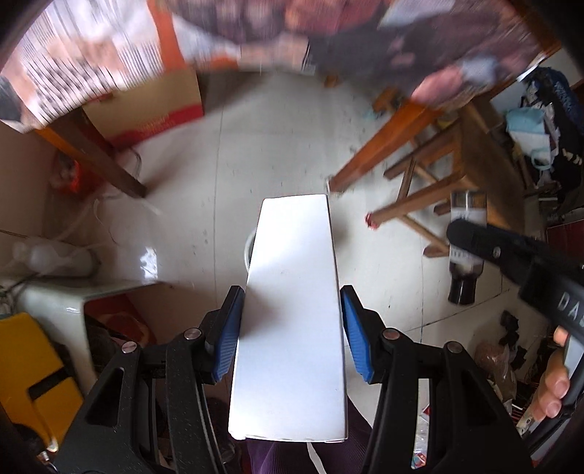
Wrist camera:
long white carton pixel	(292, 310)
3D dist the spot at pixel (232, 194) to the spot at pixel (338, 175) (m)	0.34
